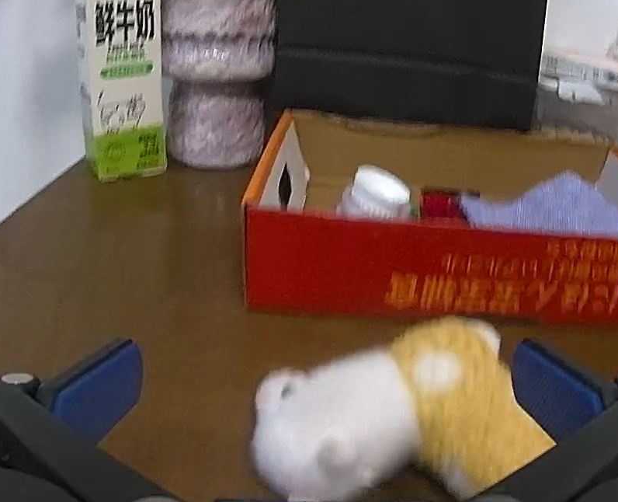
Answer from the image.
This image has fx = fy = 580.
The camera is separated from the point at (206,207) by 0.495 metres.
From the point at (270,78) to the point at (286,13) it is 0.073 metres.
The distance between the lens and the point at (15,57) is 0.658 metres.
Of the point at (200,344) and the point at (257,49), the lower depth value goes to the point at (200,344).
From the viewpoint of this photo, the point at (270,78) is 0.560 metres away.
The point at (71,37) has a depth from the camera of 0.641 metres.
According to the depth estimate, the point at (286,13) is 0.509 metres from the camera.
